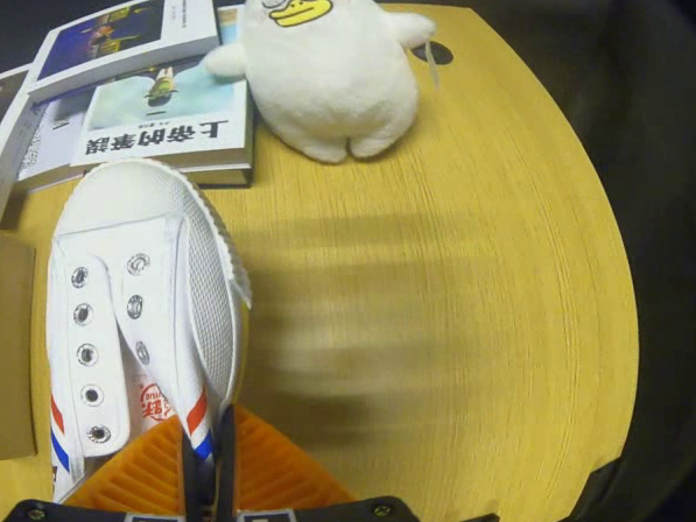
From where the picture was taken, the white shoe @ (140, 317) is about 10.8 cm away.
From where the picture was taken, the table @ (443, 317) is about 33.0 cm away.
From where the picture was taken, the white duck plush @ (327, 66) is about 25.6 cm away.
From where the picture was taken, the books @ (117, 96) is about 30.3 cm away.
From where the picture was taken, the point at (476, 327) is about 33.0 cm away.
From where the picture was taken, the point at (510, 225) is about 36.1 cm away.
